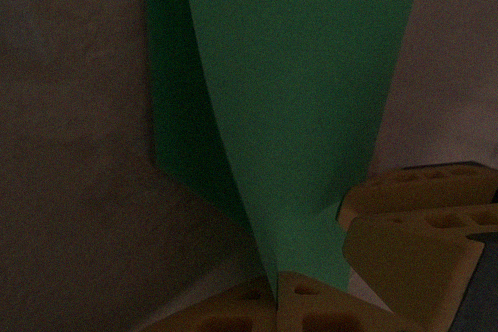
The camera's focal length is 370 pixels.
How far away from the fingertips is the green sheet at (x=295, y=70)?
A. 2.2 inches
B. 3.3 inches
A
